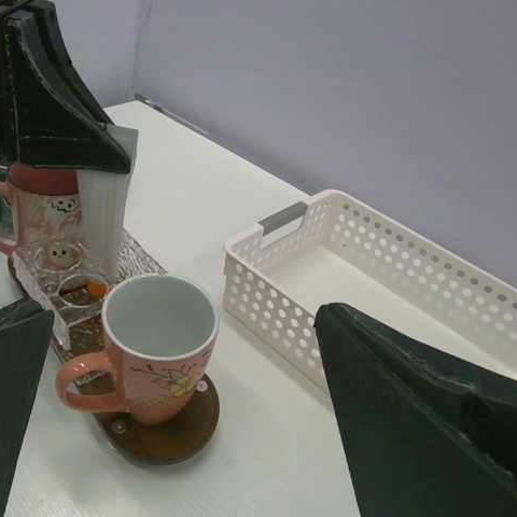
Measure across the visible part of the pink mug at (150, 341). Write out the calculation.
Physical size ≈ 11.5 cm
Edge pixels: (107, 411), (189, 281)
Apparent size = √((189 - 107)² + (411 - 281)²) = 154 px
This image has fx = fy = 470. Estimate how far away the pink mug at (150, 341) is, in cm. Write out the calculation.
Distance = focal length · physical size / apparent size = 470 · 11.5 / 154 = 35.1 cm
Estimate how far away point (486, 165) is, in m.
0.554
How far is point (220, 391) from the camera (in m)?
0.431
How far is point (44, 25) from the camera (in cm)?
29.6
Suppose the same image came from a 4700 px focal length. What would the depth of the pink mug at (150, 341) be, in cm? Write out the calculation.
Distance = focal length · physical size / apparent size = 4700 · 11.5 / 154 = 351.0 cm
